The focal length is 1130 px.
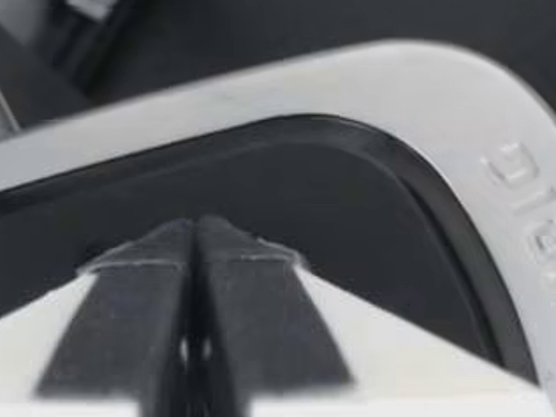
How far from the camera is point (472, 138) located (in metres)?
0.178

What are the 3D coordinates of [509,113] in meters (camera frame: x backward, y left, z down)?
(-0.179, -0.036, -0.015)

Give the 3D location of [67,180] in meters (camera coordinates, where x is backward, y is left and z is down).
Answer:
(-0.177, 0.033, -0.004)

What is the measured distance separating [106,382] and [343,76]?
0.376 feet

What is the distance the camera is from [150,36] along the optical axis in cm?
48.7

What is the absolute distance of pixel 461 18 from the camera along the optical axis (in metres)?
0.454

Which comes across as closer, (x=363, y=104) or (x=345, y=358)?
(x=345, y=358)

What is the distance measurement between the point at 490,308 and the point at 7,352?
10.9 cm

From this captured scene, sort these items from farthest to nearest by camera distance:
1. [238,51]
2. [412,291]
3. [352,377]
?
[238,51] → [412,291] → [352,377]

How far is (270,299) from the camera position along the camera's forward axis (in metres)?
0.092

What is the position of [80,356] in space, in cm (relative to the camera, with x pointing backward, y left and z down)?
(-7.7, 1.4, 1.0)

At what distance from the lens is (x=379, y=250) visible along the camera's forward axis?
0.171m

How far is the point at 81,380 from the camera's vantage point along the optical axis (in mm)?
73

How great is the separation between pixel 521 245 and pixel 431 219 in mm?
14

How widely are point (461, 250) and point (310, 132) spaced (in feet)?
0.097

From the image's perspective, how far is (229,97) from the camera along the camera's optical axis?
0.589 ft

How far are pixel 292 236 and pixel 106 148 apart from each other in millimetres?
33

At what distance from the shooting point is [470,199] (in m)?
0.175

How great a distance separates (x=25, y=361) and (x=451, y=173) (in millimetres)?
111

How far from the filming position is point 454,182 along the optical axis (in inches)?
6.93

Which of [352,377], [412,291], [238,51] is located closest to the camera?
[352,377]

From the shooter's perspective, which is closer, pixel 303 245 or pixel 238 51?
pixel 303 245

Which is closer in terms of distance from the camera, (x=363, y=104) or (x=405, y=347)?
(x=405, y=347)
